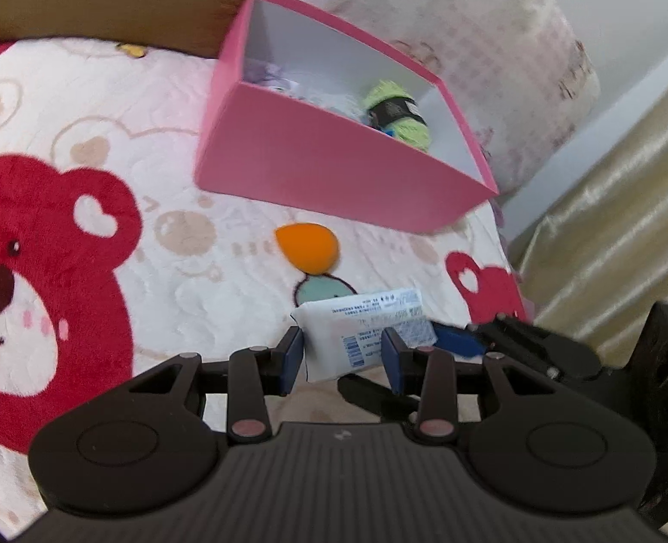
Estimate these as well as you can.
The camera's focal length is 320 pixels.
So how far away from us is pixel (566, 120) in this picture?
The camera is 461 mm from pixel (566, 120).
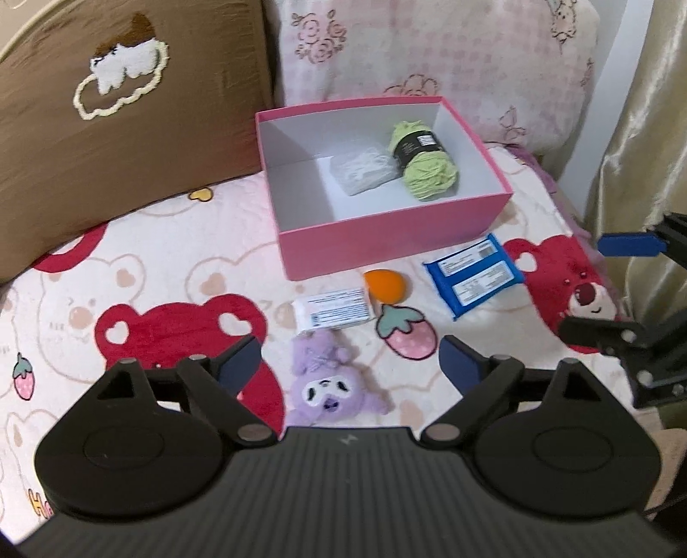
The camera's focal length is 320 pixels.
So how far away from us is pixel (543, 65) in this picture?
The camera is 398 mm from pixel (543, 65).
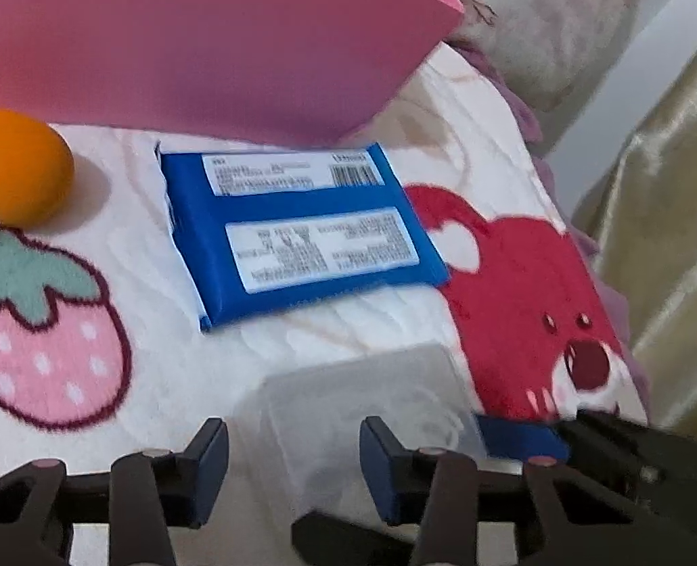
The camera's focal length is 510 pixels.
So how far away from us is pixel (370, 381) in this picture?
The camera is 180 mm from pixel (370, 381).
